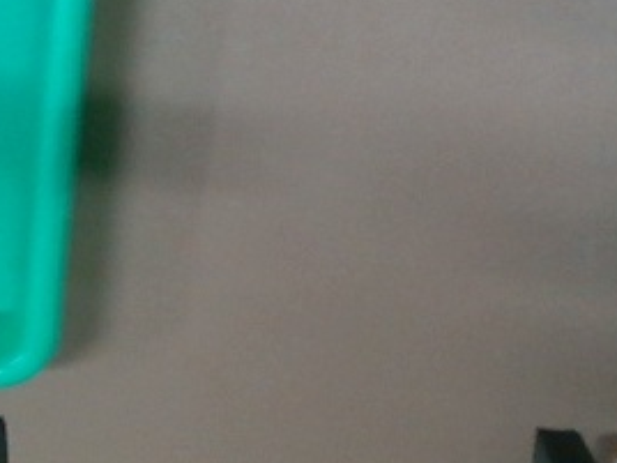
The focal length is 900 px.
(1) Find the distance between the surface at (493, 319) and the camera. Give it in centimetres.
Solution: 35.3 cm
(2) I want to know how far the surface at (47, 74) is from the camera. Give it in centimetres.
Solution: 30.2 cm
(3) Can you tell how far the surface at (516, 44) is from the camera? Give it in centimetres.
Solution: 31.0 cm
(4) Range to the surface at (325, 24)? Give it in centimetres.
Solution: 31.3 cm
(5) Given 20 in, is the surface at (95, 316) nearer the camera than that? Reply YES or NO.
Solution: YES
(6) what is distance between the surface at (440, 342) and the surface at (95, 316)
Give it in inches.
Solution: 5.5 in
